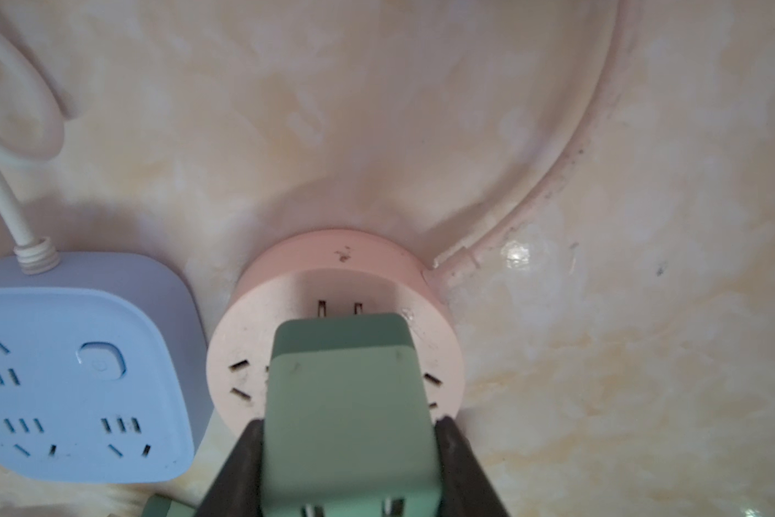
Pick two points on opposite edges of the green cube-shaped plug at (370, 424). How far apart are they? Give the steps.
Real size ≈ 3.7 cm
Opposite edges: (264, 435), (429, 419)
Size in pixels = √((429 - 264)² + (435 - 419)²) = 166 px
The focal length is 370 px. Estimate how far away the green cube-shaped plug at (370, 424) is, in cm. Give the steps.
Distance = focal length · real size / size in pixels = 370 · 3.7 / 166 = 8.2 cm
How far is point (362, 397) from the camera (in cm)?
8.8
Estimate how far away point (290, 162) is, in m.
0.139
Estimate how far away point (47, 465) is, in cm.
16.4
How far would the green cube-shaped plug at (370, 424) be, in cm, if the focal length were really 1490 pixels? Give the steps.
Distance = focal length · real size / size in pixels = 1490 · 3.7 / 166 = 33.2 cm
